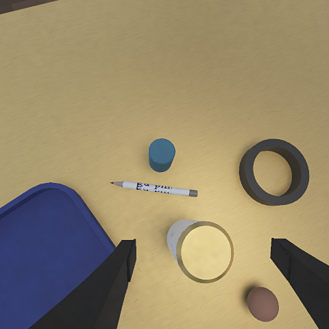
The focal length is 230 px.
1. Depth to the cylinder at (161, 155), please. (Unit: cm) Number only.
29.9
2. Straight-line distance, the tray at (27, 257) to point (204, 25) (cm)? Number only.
46.0
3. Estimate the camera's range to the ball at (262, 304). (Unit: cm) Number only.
28.5
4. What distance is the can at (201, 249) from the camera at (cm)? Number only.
20.4
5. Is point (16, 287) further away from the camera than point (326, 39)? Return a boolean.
false
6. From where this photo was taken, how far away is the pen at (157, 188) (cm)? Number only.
33.7
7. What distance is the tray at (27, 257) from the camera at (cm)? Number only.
31.6
